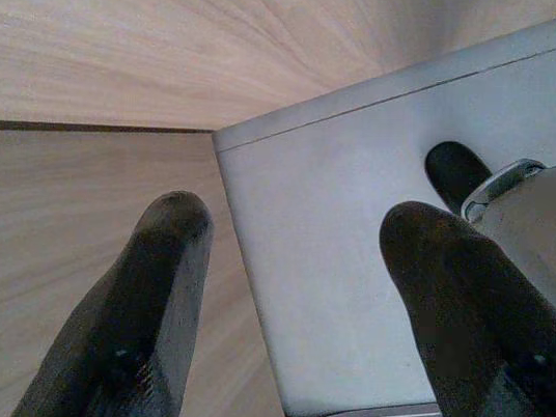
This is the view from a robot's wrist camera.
Q1. what is distance of point 207,392 to the camera
Report lengths in m. Just the number.
A1. 0.561

Q2. In this picture, how far from the camera is point 530,63 in m? Just the number.
A2. 0.554

Q3. Please verify whether the lens is less than 0.1 m from point 431,362.
A3. Yes.

Q4. Estimate the real-world distance between point 431,362 and point 280,219. Report lengths in m. Just the number.
A4. 0.637

Q5. Taking depth into account, what's the distance between point 280,11 and point 207,392 in m? Just the number.
A5. 0.479

Q6. Say how far point 539,141 is from point 530,63. Report lengths in m. Just the number.
A6. 0.104

Q7. Quick one: depth of point 280,219 in m? Just the number.
A7. 0.720

Q8. whether point 539,141 is farther from the viewer than point 280,11
A8. Yes.

